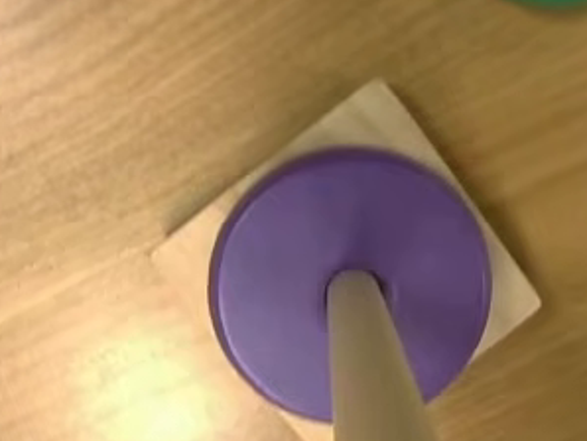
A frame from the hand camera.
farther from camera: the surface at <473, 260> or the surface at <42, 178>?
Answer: The surface at <42, 178> is the more distant one.
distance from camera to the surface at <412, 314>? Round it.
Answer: Estimated at 20 centimeters.
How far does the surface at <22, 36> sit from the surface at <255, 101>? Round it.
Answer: My estimate is 7 centimeters.
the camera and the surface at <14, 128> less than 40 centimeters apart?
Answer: yep
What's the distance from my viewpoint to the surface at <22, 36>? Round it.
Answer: The surface at <22, 36> sits about 24 centimeters away.
